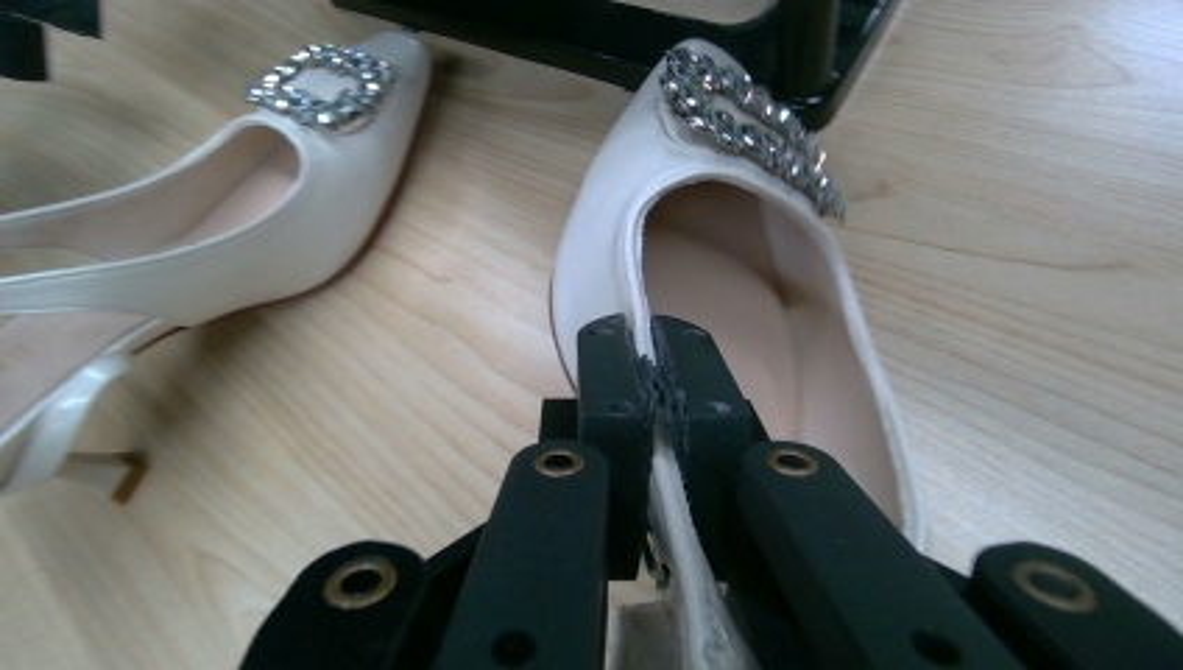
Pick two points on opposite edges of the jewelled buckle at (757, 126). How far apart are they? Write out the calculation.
Physical size ≈ 5.3 cm
Edges: (666, 66), (827, 173)
Size in pixels = sqrt((827 - 666)^2 + (173 - 66)^2) = 193 px
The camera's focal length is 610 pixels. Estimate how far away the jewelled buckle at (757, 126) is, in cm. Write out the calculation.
Depth = focal length * physical size / size in pixels = 610 * 5.3 / 193 = 16.8 cm
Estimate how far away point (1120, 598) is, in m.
0.053
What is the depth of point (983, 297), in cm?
17.0
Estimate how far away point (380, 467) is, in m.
0.204
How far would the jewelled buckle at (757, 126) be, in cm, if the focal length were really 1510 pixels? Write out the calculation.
Depth = focal length * physical size / size in pixels = 1510 * 5.3 / 193 = 41.5 cm
